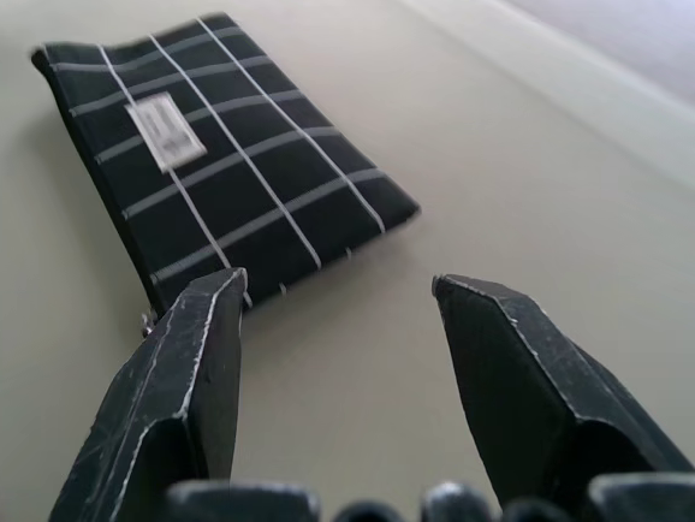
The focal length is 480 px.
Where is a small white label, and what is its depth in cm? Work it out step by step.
Location: (172, 142)
Edge pixels: (144, 141), (184, 119)
Size in the image = sqrt((184 - 144)^2 + (141 - 119)^2) = 46 px
Real size: about 2.2 cm
Distance from the camera = focal length * real size / size in the image = 480 * 2.2 / 46 = 23.0 cm
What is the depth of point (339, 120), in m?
0.263
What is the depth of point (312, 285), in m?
0.211
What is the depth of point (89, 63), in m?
0.261
